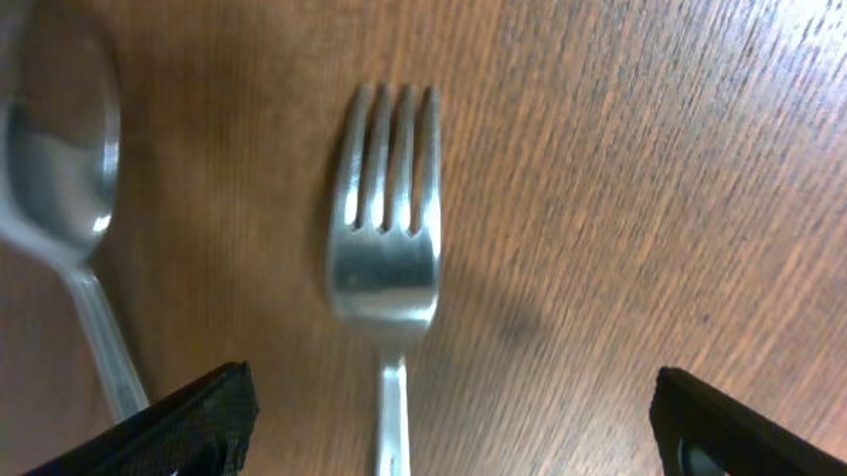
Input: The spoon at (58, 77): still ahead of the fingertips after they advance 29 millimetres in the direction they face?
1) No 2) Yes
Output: 2
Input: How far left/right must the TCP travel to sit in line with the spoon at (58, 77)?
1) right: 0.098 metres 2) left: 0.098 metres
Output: 2
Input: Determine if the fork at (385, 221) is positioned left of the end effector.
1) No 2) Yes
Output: 2
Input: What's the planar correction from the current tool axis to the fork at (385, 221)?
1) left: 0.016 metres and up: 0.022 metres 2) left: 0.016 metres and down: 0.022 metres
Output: 1
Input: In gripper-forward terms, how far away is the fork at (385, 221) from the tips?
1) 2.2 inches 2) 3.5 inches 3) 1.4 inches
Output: 3
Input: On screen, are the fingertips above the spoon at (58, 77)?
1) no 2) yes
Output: 1
